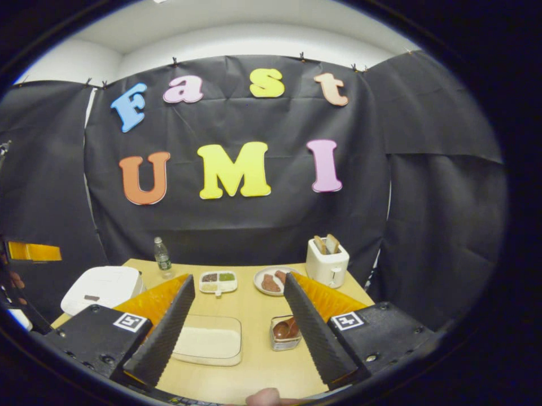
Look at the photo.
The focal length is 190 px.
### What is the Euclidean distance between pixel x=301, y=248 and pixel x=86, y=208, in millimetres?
1228mm

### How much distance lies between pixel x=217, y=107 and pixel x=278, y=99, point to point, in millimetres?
353mm

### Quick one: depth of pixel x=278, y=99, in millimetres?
886mm

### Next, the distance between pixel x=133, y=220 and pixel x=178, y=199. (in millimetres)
305mm

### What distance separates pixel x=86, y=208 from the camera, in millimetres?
581mm

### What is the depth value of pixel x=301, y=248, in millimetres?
965mm

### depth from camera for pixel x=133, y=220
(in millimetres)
775mm

